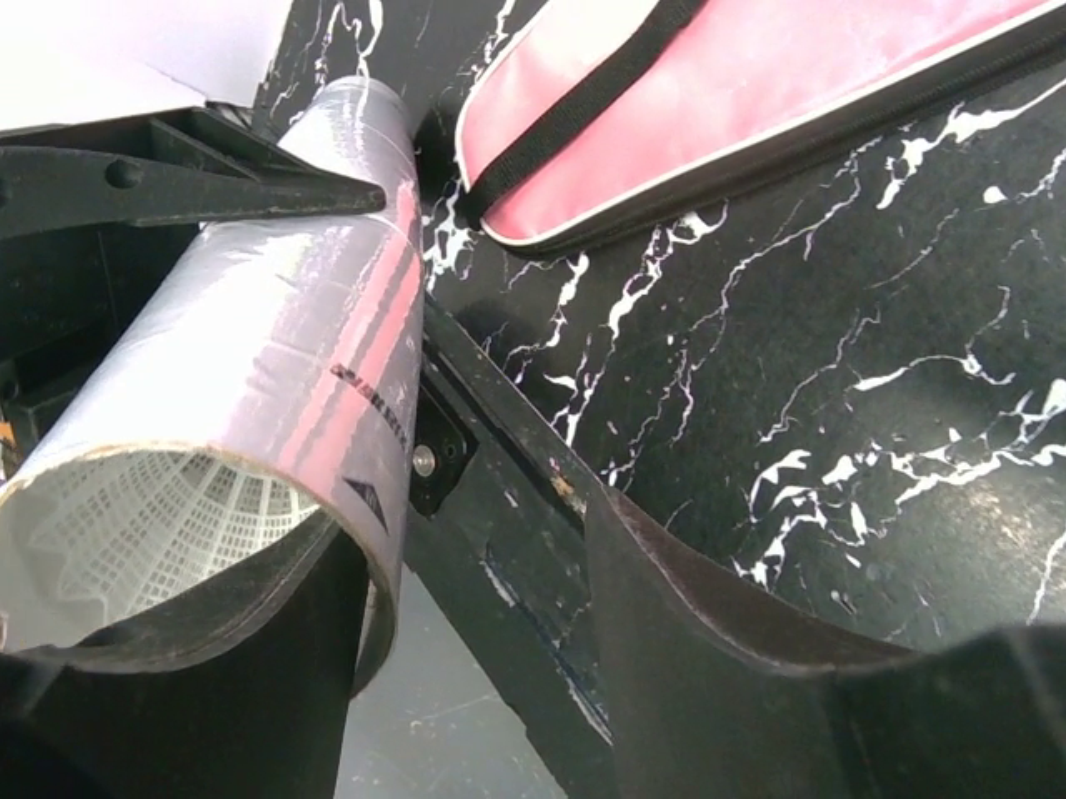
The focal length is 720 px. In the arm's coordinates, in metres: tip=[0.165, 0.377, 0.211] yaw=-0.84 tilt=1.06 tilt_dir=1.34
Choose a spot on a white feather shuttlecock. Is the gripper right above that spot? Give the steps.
White feather shuttlecock: pixel (155, 525)
Going straight down, the gripper lands at: (833, 435)
Error right in the image ≈ -0.041 m
Error up in the image ≈ -0.004 m
Image right, in the arm's axes = (cos(yaw), sin(yaw)) = (cos(-0.84), sin(-0.84)) = (0.667, -0.745)
Image up, in the arm's axes = (-sin(yaw), cos(yaw)) = (0.745, 0.667)
Move = error right × image right + error up × image up = -0.041 × (0.667, -0.745) + (-0.004) × (0.745, 0.667) = (-0.030, 0.028) m
New position = tip + move = (0.165, 0.377) + (-0.030, 0.028) = (0.135, 0.405) m
Distance to move = √((-0.030)² + 0.028²) = 0.041 m
Lined up (within 0.02 m)? 0.041 ≥ 0.02, so no
